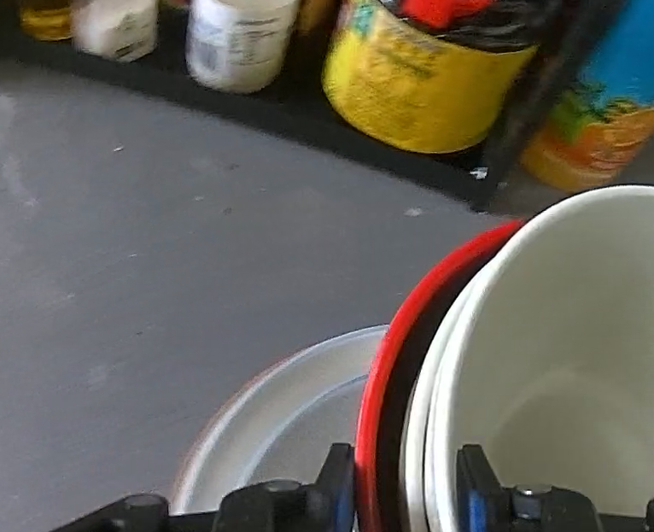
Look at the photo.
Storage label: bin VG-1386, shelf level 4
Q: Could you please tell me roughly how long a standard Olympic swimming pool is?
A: An Olympic swimming pool is 50 metres long.
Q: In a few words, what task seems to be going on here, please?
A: Handling stacked bowls or dishes.
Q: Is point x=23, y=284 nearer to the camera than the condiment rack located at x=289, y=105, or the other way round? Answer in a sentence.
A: Comparing the condiment rack located at x=289, y=105 and point x=23, y=284, the smaller distance from the camera belongs to point x=23, y=284.
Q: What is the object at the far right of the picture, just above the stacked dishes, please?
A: It is a container with a blue and orange label that has a picture of orange fruit on it.
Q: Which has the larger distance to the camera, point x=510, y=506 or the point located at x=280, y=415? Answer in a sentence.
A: Out of point x=510, y=506 and the point located at x=280, y=415, the one further from the camera is the point located at x=280, y=415.
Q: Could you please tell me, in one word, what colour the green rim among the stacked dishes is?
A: Red.
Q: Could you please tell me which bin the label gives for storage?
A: The label gives bin VG-1386.
